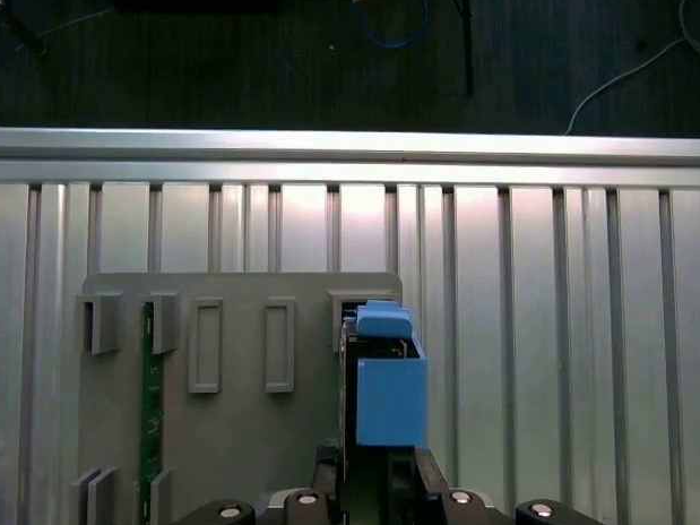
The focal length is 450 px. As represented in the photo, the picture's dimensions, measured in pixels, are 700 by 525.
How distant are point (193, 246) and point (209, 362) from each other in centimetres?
7.7

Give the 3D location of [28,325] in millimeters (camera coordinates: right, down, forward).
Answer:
(-209, 41, 287)

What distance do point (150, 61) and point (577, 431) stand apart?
123.8 centimetres

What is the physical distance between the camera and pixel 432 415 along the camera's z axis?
0.300 meters

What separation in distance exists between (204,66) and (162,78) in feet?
0.361

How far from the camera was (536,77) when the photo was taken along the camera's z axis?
1200mm

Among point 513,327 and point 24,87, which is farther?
point 24,87

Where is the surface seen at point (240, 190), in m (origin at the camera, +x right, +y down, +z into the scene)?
(-0.074, -0.048, 0.303)

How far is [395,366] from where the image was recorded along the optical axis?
0.121m

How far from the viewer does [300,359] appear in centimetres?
28.6

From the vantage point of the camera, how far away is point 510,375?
309 millimetres

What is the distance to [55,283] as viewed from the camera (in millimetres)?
290

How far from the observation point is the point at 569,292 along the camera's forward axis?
1.029 feet

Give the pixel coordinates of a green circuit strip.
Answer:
[153,413]

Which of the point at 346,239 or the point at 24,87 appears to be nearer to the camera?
the point at 346,239

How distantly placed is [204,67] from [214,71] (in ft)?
0.094

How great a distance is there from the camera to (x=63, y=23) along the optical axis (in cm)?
113.6

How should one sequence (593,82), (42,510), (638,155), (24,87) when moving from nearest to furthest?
(42,510) → (638,155) → (24,87) → (593,82)
